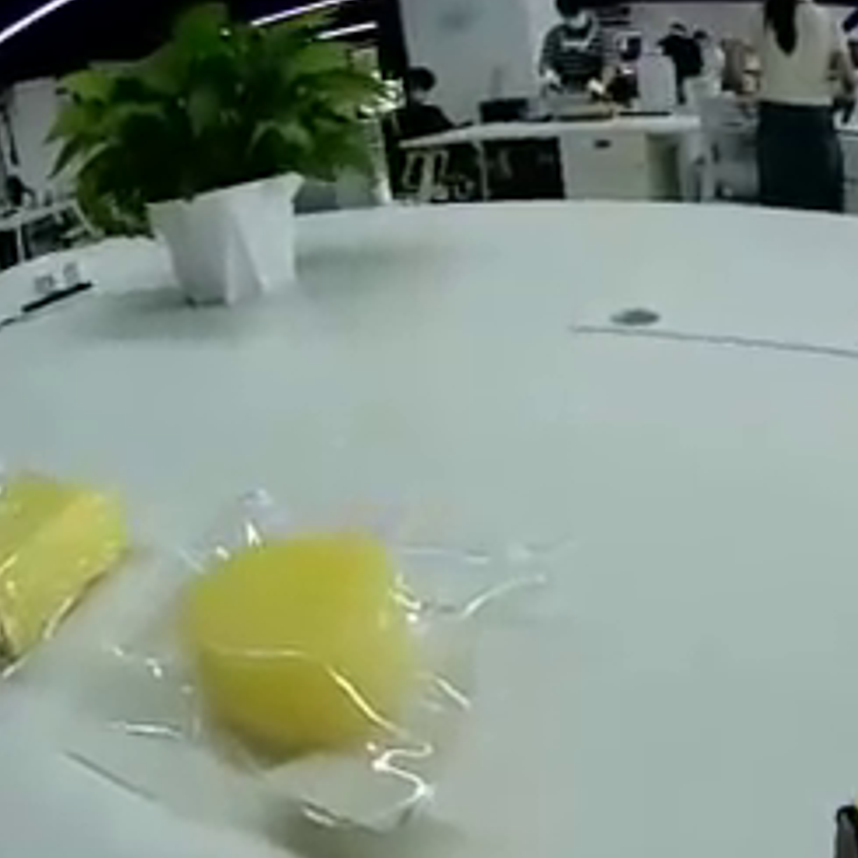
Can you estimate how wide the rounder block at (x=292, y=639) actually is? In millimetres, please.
76 mm
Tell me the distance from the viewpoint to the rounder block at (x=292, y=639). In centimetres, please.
22.9 cm
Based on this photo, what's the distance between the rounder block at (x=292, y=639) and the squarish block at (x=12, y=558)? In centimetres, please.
16.2 cm
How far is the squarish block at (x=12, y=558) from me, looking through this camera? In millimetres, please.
304 mm
